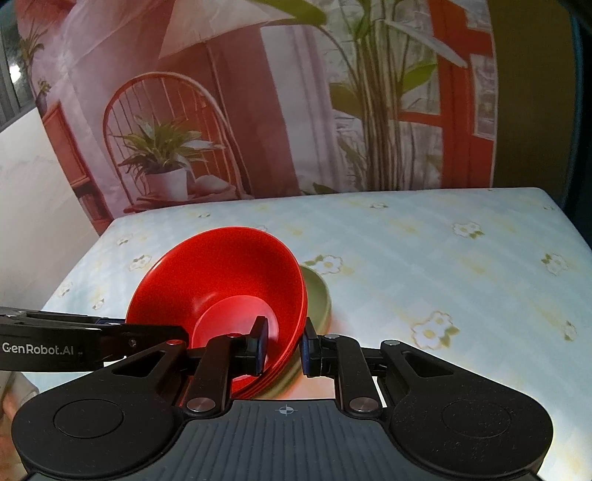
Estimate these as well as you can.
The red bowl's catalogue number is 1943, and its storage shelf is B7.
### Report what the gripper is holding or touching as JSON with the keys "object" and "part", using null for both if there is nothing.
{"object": "red bowl", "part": "rim"}

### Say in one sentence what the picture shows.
The picture shows a black gripper with its fingers on either side of a red bowl's rim, above a flower-patterned table covering.

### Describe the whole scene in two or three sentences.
A black gripper reaches over a table covered with a pale, flower-patterned cloth, with its fingers at the rim of a red bowl. A greenish round dish is partly hidden behind the bowl. Behind the table is a printed backdrop showing a chair, potted plants and a red-framed structure.

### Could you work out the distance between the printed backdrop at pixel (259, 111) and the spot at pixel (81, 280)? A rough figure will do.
~477 millimetres

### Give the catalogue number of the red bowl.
Catalogue number 1943

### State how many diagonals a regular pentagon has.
A regular pentagon has five diagonals.

